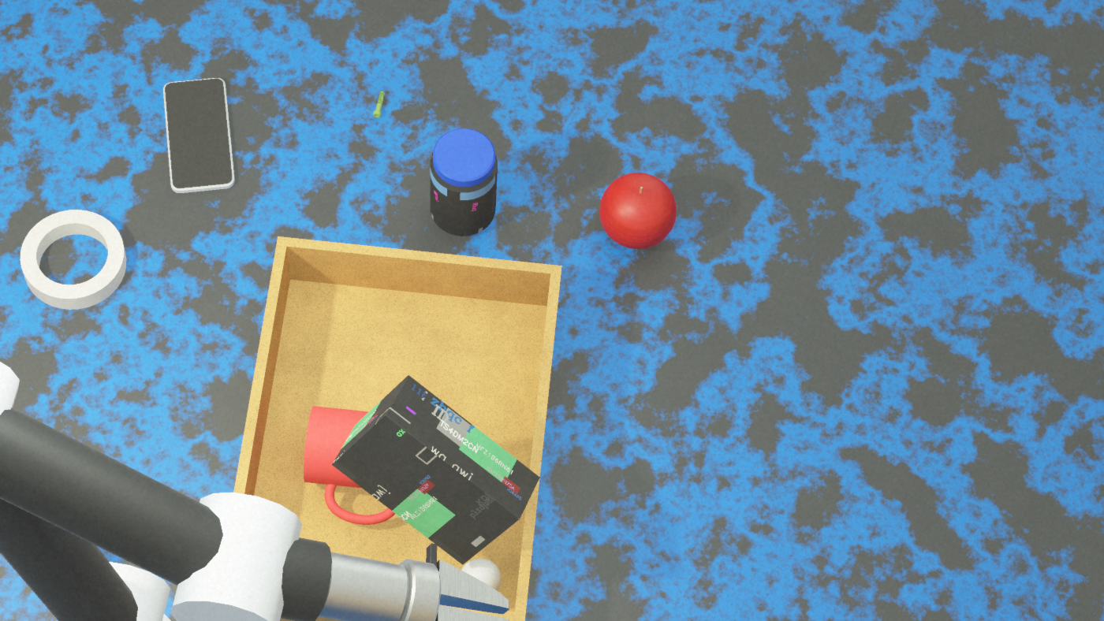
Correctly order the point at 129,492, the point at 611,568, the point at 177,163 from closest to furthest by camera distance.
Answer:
the point at 129,492
the point at 611,568
the point at 177,163

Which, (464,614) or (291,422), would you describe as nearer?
(464,614)

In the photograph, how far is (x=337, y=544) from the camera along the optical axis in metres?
2.337

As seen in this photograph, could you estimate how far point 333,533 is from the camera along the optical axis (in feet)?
7.686

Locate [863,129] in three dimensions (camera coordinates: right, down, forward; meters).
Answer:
(0.352, -0.205, 2.609)

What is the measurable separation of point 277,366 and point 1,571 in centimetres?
35.2

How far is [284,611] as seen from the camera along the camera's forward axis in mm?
1883

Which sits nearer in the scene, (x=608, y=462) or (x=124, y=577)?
(x=124, y=577)

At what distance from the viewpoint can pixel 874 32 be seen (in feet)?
8.770

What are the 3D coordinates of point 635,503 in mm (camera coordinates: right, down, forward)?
(87, 199, 2377)

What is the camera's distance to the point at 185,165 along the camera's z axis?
2.535 metres

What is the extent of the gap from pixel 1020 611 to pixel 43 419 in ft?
3.355

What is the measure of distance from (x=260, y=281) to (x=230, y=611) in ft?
2.285

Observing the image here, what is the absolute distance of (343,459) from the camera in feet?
7.352

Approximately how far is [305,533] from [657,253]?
19.66 inches

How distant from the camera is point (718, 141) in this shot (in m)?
2.592

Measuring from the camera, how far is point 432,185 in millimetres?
2460
